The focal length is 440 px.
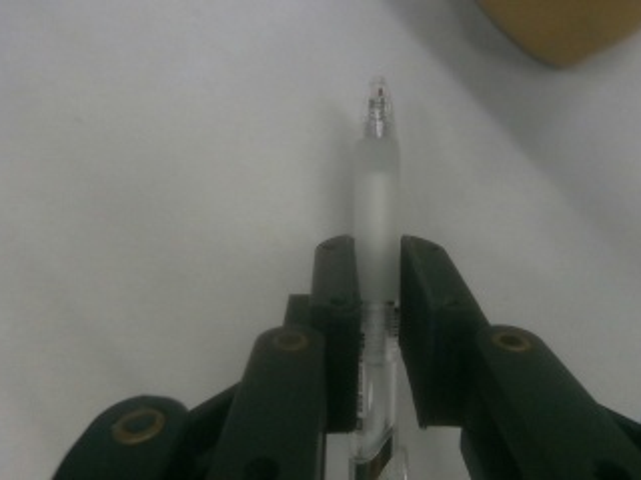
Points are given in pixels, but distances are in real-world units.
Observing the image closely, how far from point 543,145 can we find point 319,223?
70 mm

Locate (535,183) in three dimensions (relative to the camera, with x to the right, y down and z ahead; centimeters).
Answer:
(6.3, -1.7, 12.4)

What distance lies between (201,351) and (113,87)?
8.2cm

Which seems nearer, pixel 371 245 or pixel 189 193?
pixel 371 245

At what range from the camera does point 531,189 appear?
0.407 ft

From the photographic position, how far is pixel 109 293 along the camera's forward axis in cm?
12.6

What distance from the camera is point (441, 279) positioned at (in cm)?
8.0

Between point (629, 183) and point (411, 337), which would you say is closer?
point (411, 337)

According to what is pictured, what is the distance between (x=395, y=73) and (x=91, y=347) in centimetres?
11.8

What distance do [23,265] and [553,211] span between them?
6.04 inches

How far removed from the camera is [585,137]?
0.409 feet

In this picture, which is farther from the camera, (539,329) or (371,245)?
(539,329)

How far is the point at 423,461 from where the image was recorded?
0.115 metres

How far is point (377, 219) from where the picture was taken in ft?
0.303

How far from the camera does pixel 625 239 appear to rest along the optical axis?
0.122 m

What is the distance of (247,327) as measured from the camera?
12.3 cm

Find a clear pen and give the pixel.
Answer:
(375, 189)

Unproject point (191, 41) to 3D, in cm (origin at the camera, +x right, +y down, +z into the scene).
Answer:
(-3.8, -5.9, 13.1)
